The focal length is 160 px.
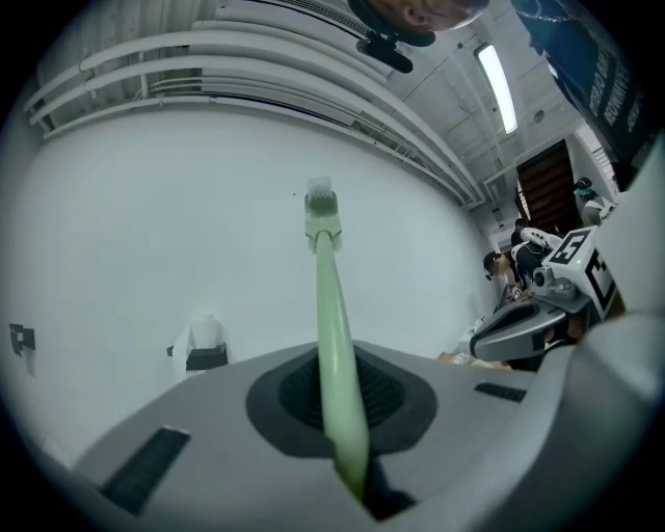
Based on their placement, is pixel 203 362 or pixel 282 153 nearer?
pixel 203 362

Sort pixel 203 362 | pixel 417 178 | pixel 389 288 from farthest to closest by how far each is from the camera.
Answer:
pixel 417 178 → pixel 389 288 → pixel 203 362

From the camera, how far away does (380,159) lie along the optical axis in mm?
1331

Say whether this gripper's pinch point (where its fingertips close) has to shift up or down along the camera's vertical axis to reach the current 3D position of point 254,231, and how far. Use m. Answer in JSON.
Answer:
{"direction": "up", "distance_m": 0.200}

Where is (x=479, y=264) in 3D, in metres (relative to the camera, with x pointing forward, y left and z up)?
(2.274, -2.684, 0.047)

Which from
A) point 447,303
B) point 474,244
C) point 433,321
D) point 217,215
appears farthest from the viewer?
point 474,244

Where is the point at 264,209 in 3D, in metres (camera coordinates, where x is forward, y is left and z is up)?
(0.640, 0.307, 0.256)

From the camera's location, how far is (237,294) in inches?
19.91

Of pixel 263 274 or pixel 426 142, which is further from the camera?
pixel 426 142

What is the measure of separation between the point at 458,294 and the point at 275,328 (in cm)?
176.1

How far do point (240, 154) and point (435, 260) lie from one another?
1639mm

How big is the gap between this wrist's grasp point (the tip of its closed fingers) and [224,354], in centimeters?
51.0

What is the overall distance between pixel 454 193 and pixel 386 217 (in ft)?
7.417

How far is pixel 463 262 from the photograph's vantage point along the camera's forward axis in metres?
1.739

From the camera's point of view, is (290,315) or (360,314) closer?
(290,315)

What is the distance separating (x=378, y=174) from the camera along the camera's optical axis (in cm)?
120.6

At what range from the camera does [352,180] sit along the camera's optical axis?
3.278ft

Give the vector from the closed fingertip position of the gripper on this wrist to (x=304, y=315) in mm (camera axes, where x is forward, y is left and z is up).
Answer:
(495, 122, -140)

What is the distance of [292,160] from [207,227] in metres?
0.603

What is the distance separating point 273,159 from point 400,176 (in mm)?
1293

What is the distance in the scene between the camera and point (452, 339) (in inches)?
44.50

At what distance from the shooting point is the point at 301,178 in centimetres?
78.8

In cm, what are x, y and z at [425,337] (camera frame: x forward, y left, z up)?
(93.6, -63.1, -48.4)

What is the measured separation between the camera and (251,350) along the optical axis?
0.476 meters

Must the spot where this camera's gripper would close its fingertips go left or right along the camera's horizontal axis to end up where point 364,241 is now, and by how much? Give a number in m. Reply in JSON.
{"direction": "right", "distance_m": 0.165}

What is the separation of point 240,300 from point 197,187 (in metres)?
0.530

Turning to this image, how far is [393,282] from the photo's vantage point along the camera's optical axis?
904 millimetres
